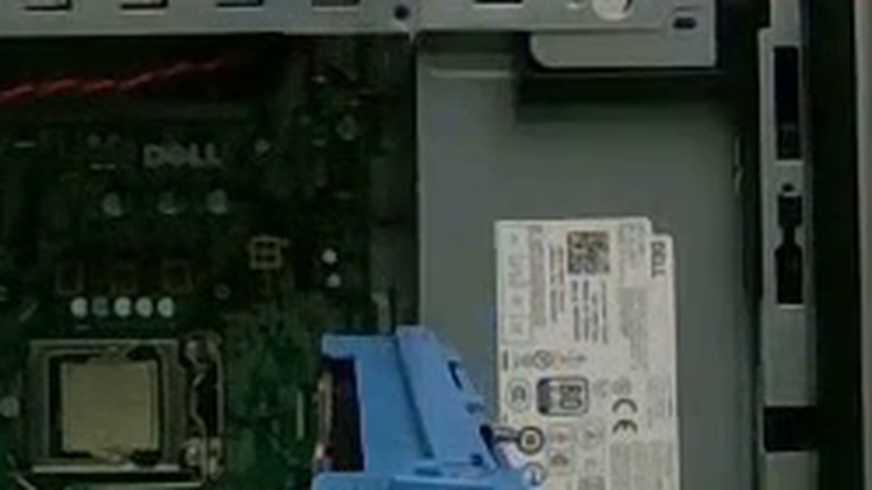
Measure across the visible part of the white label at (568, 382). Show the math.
True span ≈ 4.4 cm
Endpoints: (495, 385), (677, 379)
Apparent span = √((677 − 495)² + (385 − 379)²) = 182 px
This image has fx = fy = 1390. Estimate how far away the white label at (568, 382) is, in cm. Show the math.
Distance from the camera = focal length × true span ÷ apparent span = 1390 × 4.4 ÷ 182 = 33.6 cm
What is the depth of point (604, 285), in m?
0.332
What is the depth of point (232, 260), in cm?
47.1
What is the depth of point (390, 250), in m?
0.475
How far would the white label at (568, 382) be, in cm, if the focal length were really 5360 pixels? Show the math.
Distance from the camera = focal length × true span ÷ apparent span = 5360 × 4.4 ÷ 182 = 129.6 cm
